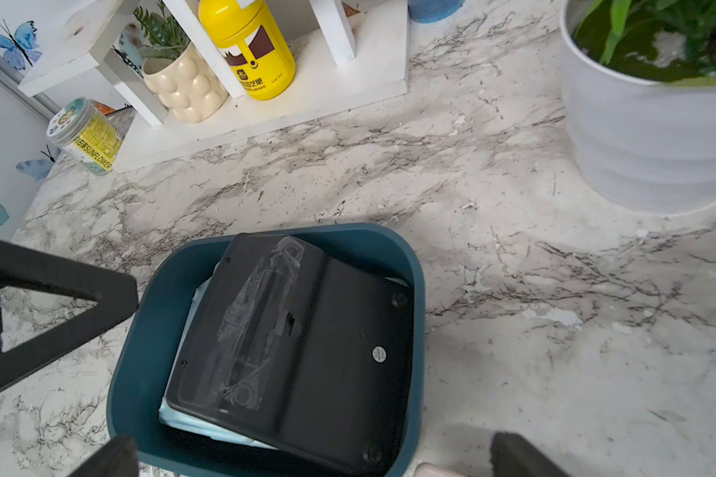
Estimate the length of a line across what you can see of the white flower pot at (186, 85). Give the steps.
True span ≈ 7.8 cm
Edges: (160, 100), (208, 65)
Span in pixels = √((208 - 160)² + (100 - 65)²) = 59 px
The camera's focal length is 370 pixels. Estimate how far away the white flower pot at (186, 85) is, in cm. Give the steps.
Depth = focal length · true span / span in pixels = 370 · 7.8 / 59 = 48.9 cm
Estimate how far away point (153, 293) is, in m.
0.331
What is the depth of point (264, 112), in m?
0.471
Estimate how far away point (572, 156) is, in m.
0.288
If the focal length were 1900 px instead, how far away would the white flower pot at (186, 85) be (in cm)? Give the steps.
Depth = focal length · true span / span in pixels = 1900 · 7.8 / 59 = 251.2 cm
